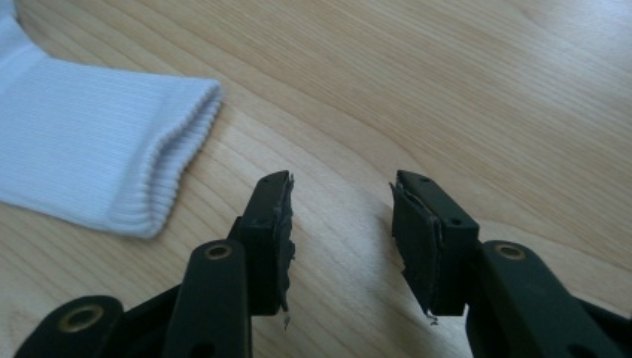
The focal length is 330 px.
Q1. Range to the point at column 458, row 343? Reply in plain English.
A1. That's 10.2cm.

Q2. Please report the distance between the lens and the point at column 315, row 227. Reply in plain English.
A2. Approximately 12.0cm.

Q3. Which is closer to the camera if you compare the point at column 149, row 149 and the point at column 243, row 223? Reply in plain English.
A3. the point at column 243, row 223

Q4. Depth to the point at column 276, row 115, please. Reply in plain English.
A4. I'd estimate 14.1cm.

